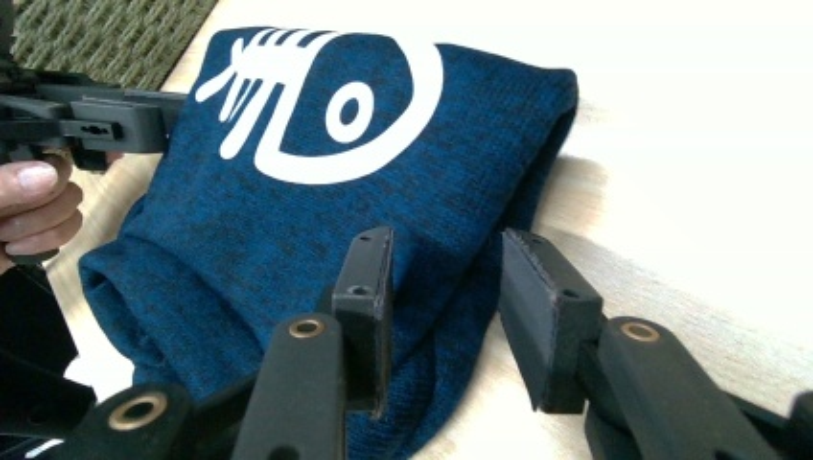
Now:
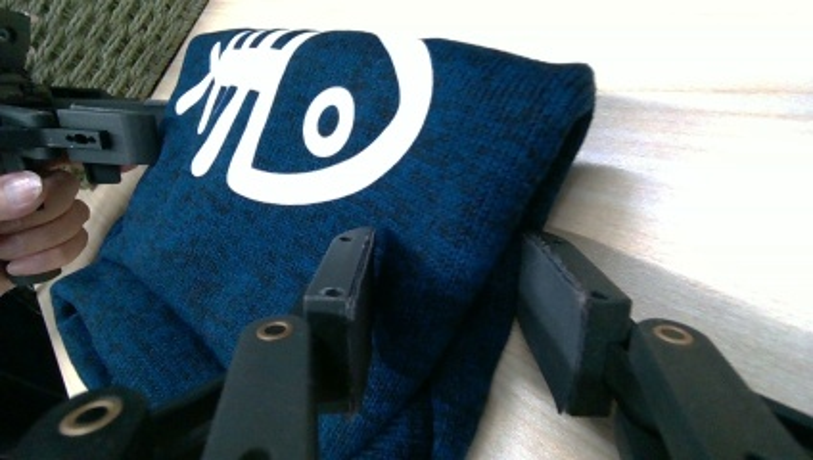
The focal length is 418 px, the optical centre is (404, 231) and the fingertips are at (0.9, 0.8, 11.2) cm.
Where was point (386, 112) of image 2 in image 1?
[401, 104]
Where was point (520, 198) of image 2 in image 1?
[513, 176]
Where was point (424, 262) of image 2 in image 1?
[430, 228]
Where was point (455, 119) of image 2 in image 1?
[460, 110]
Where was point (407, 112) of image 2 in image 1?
[419, 103]
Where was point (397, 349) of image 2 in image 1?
[407, 305]
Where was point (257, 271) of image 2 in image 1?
[281, 242]
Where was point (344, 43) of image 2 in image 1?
[364, 44]
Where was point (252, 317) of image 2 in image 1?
[275, 282]
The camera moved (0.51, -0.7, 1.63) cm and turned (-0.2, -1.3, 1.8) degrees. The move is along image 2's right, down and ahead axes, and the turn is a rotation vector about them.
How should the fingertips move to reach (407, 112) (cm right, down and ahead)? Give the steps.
Match in image 1: (419, 103)
Lens distortion: small
Without the rotation = (419, 103) rotated by (0.2, 1.3, -1.8) degrees = (424, 101)
Shift in x = 424 − 407 = 17 px
Pixels from centre = 424 − 404 = 20 px
Depth = (focal length × move right − pixels from centre × move ahead) / shift = (418 × 0.51 − 20 × 1.63) / 17 = (213.18 − 32.6) / 17 = 180.58 / 17 = 10.6 cm
Right of the camera = (x − centre x) × depth / focal length = (407 − 404) × 10.6 / 418 = 0.1 cm
Down from the camera = (y − centre y) × depth / focal length = (112 − 231) × 10.6 / 418 = -3.0 cm
Offset = (right, down, depth) − fingertips = (0.1, -3.0, 10.6) − (0.9, 0.8, 11.2) = (-0.8, -3.8, -0.6) cm
If I closed now, would that point be between the fingertips? no
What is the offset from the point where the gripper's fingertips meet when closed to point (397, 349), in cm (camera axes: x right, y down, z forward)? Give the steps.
Match in image 1: (407, 305)
Lens distortion: small
Without the rotation = (407, 305) rotated by (0.2, 1.3, -1.8) degrees = (419, 303)
Shift in y = 303 − 349 = -46 px
Pixels from centre = 303 − 231 = 72 px
Depth = (focal length × move down − pixels from centre × move ahead) / shift = (418 × (-0.7) − 72 × 1.63) / (-46) = (-292.6 − 117.36) / (-46) = -409.96 / (-46) = 8.9 cm
Right of the camera = (x − centre x) × depth / focal length = (397 − 404) × 8.9 / 418 = -0.1 cm
Down from the camera = (y − centre y) × depth / focal length = (349 − 231) × 8.9 / 418 = 2.5 cm
Offset = (right, down, depth) − fingertips = (-0.1, 2.5, 8.9) − (0.9, 0.8, 11.2) = (-1.0, 1.7, -2.3) cm
If I closed now, would that point be between the fingertips? maybe
